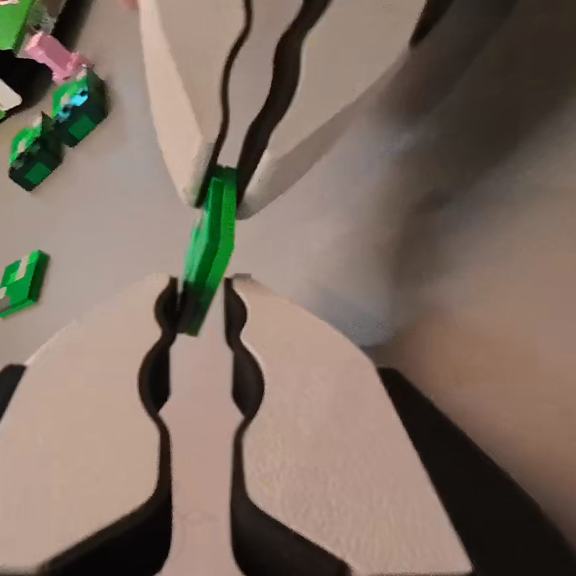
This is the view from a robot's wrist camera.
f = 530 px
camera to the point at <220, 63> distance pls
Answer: It's 12.0 cm away.
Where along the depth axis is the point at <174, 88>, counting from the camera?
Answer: It's 12.0 cm away.
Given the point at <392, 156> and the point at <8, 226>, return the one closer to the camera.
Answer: Closer: the point at <392, 156>
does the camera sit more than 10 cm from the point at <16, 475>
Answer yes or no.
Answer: no
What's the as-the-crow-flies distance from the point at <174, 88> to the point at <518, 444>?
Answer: Looks like 11.1 cm.
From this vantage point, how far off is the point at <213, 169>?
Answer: It's roughly 13.2 cm from the lens.
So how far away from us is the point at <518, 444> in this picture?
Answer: Roughly 12.6 cm from the viewpoint.
